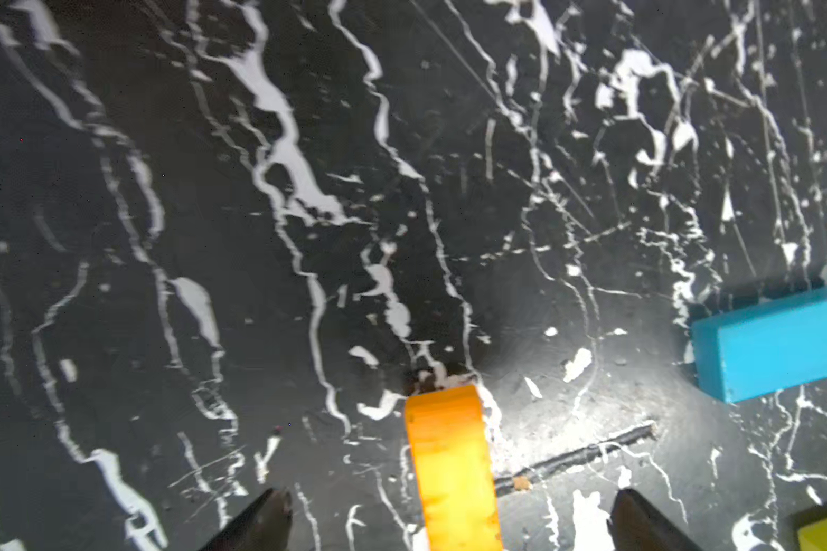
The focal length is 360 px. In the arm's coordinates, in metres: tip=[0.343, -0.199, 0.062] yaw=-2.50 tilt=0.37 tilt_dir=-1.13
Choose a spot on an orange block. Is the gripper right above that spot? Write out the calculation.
Orange block: pixel (457, 505)
Spot straight below the gripper: (449, 448)
Offset right in the picture ≈ 0.002 m
Offset up in the picture ≈ -0.022 m
Picture right, in the arm's axes = (cos(yaw), sin(yaw)) = (cos(-2.50), sin(-2.50)) = (-0.801, -0.598)
Picture up, in the arm's axes = (-sin(yaw), cos(yaw)) = (0.598, -0.801)
Move = offset right · picture right + offset up · picture up = 0.002 · (-0.801, -0.598) + (-0.022) · (0.598, -0.801) = (-0.015, 0.016) m
New position = tip + move = (0.343, -0.199) + (-0.015, 0.016) = (0.328, -0.183) m
Length of the move = √((-0.015)² + 0.016²) = 0.022 m
Lined up (within 0.02 m)? 0.022 ≥ 0.02, so no
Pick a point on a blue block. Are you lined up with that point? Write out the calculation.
Blue block: pixel (818, 335)
Spot straight below the gripper: (449, 448)
Offset right in the picture ≈ 0.138 m
Offset up in the picture ≈ 0.036 m
Picture right, in the arm's axes = (cos(yaw), sin(yaw)) = (cos(-2.50), sin(-2.50)) = (-0.801, -0.598)
Picture up, in the arm's axes = (-sin(yaw), cos(yaw)) = (0.598, -0.801)
Move = offset right · picture right + offset up · picture up = 0.138 · (-0.801, -0.598) + 0.036 · (0.598, -0.801) = (-0.089, -0.111) m
New position = tip + move = (0.343, -0.199) + (-0.089, -0.111) = (0.254, -0.310) m
Length of the move = √((-0.089)² + (-0.111)²) = 0.142 m
Lined up (within 0.02 m)? 0.142 ≥ 0.02, so no
